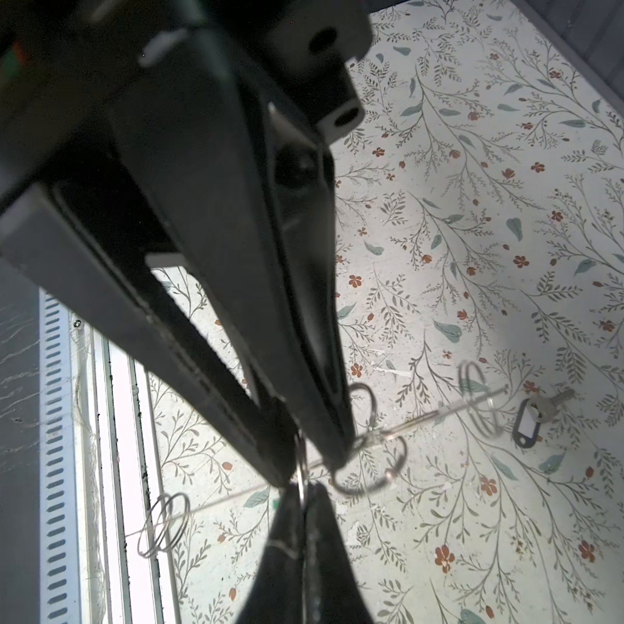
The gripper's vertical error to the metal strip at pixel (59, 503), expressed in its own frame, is 25.7 cm down.
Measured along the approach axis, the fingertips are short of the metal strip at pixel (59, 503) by 18.3 cm.
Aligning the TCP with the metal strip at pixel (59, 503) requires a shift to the left.
